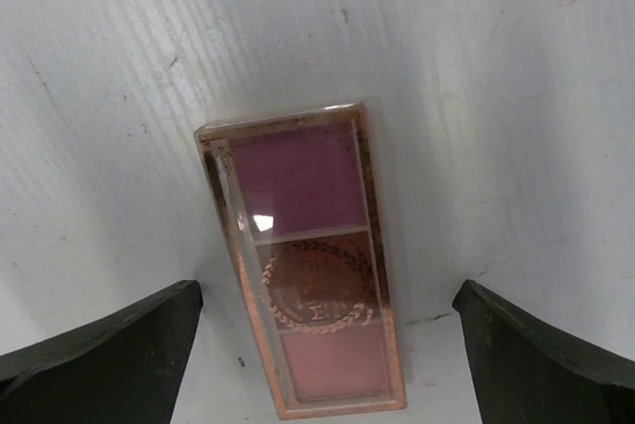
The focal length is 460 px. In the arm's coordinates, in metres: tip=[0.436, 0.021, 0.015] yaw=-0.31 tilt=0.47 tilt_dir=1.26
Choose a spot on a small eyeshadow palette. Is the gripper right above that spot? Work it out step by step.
Small eyeshadow palette: pixel (290, 177)
Spot straight below the gripper: (329, 292)
Gap right in the picture ≈ -0.011 m
Gap up in the picture ≈ 0.040 m
Picture right, in the arm's axes = (cos(yaw), sin(yaw)) = (cos(-0.31), sin(-0.31)) = (0.952, -0.305)
Picture up, in the arm's axes = (-sin(yaw), cos(yaw)) = (0.305, 0.952)
Move = gap right × picture right + gap up × picture up = -0.011 × (0.952, -0.305) + 0.040 × (0.305, 0.952) = (0.002, 0.041) m
Target = tip + move = (0.436, 0.021) + (0.002, 0.041) = (0.438, 0.062) m
Length of the move = √(0.002² + 0.041²) = 0.041 m
Lined up (within 0.02 m)? 0.041 ≥ 0.02, so no
